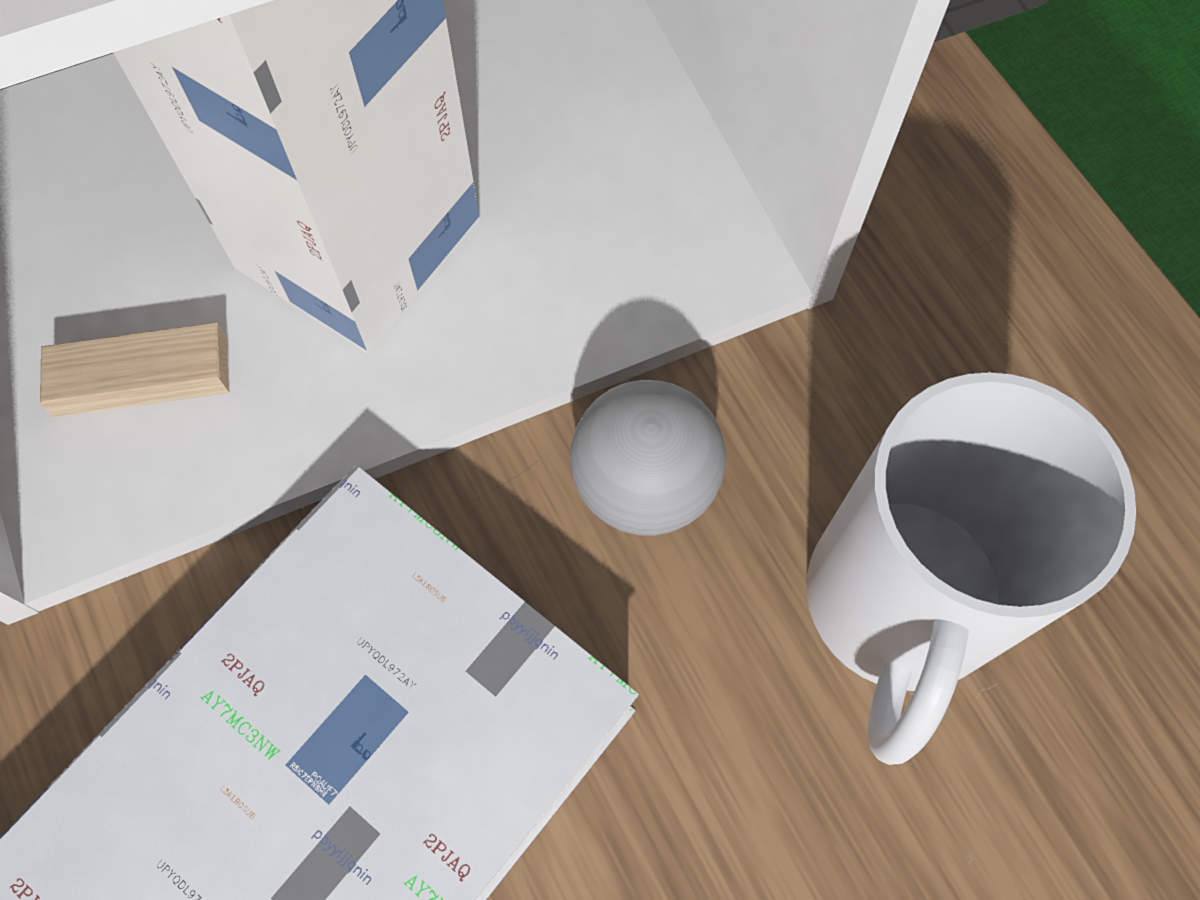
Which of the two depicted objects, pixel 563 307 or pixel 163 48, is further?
pixel 563 307

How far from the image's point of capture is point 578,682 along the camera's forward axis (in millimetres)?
387

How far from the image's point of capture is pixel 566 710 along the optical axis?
383 millimetres

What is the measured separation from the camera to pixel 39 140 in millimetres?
493

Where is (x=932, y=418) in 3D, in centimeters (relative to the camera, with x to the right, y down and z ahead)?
(10.4, -1.0, 36.1)

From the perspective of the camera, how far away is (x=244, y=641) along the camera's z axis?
39.1 centimetres

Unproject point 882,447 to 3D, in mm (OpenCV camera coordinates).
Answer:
(81, -1, 333)

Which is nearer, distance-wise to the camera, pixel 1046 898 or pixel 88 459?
pixel 1046 898

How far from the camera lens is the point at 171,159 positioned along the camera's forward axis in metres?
0.49

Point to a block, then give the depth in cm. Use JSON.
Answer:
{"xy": [134, 369], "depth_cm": 43.9}

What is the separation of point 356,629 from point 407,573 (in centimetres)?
2.5

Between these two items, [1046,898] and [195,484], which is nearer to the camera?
[1046,898]

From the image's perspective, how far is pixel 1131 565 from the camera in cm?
43.8

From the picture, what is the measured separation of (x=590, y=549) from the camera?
1.443ft

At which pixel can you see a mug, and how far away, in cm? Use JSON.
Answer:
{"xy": [981, 526], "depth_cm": 42.7}

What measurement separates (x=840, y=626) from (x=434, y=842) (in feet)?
0.50

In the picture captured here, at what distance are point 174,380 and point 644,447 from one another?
0.598 feet

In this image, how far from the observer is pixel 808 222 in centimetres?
44.3

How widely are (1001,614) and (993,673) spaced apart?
120 mm
